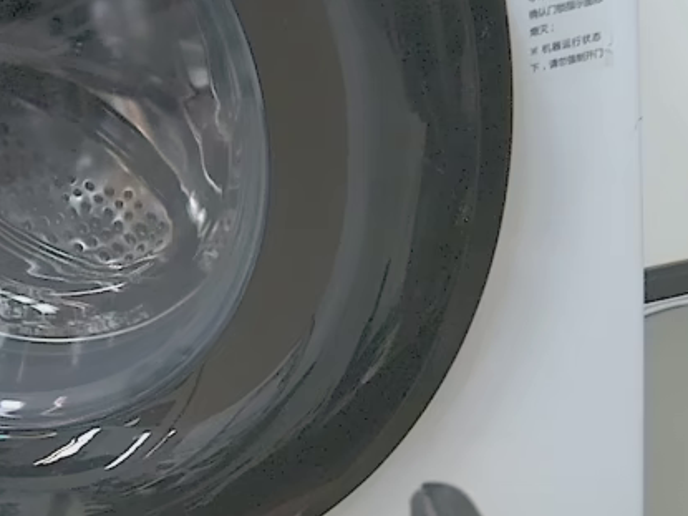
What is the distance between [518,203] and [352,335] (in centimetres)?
9.1

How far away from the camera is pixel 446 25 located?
0.296m

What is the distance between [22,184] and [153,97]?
3.33 inches

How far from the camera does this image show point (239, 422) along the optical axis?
380 mm

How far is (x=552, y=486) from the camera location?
0.441 meters

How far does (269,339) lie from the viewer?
1.191ft

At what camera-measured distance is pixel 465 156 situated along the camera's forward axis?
31.5cm

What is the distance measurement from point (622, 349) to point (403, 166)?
15.8 cm

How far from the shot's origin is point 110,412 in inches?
15.72

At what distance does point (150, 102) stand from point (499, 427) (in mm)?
237

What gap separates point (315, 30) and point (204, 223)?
0.116 metres

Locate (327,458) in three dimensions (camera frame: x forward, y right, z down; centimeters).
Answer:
(37.9, -0.8, 9.6)

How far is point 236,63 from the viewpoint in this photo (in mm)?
332

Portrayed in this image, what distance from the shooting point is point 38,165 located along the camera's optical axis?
1.301 feet

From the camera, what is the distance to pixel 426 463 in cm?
43.1

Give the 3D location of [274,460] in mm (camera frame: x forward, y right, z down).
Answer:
(384, -33, 99)

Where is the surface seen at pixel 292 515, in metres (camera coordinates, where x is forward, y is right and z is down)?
(0.395, -0.025, 0.130)

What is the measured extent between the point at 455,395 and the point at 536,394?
4.0 cm
